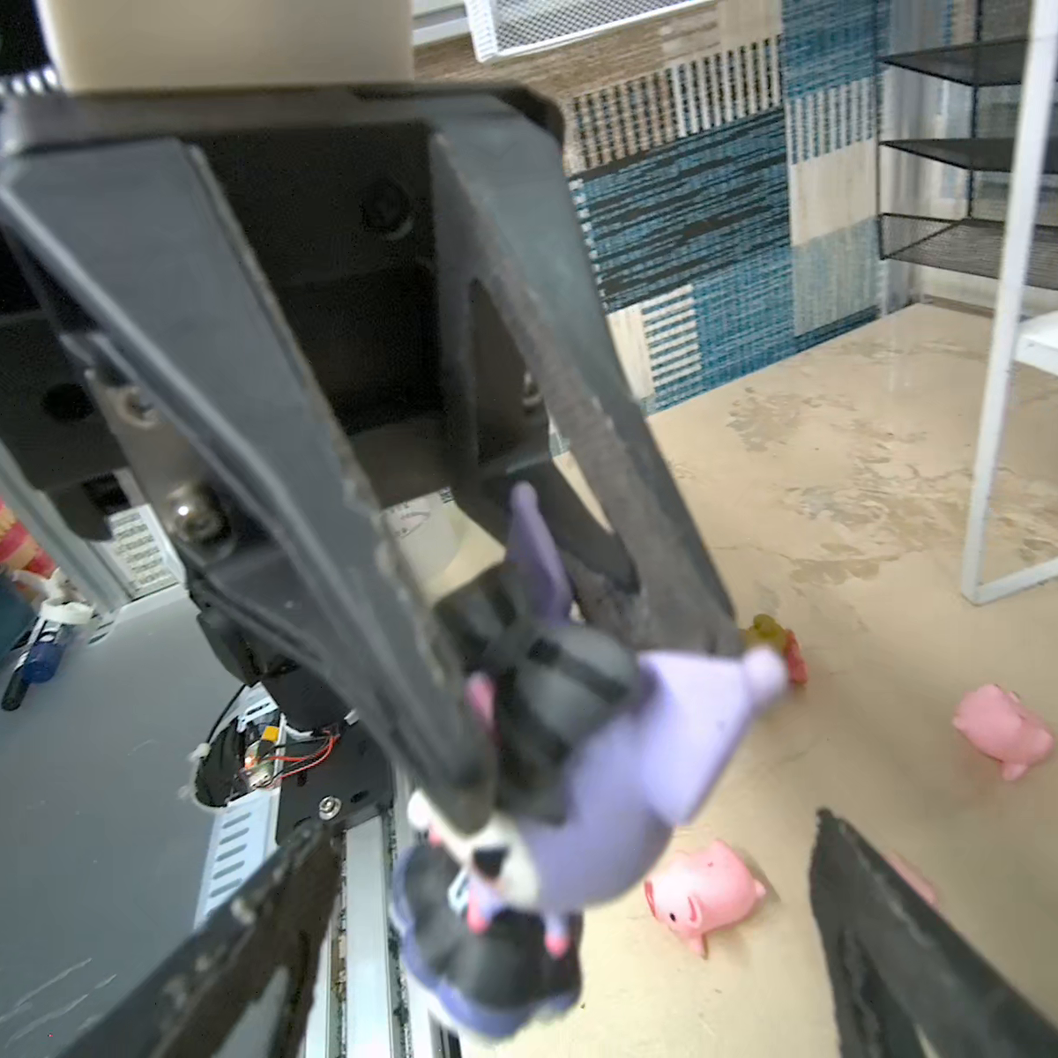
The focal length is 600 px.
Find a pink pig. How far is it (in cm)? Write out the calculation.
Location: (704, 890)
Edge pixels: (667, 926), (739, 857)
Size in pixels = √((739 − 667)² + (926 − 857)²) = 100 px
True size ≈ 4.1 cm
Distance = focal length × true size ÷ size in pixels = 600 × 4.1 ÷ 100 = 24.6 cm
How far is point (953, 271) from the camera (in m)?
0.685
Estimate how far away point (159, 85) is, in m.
0.084
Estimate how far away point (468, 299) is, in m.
0.092
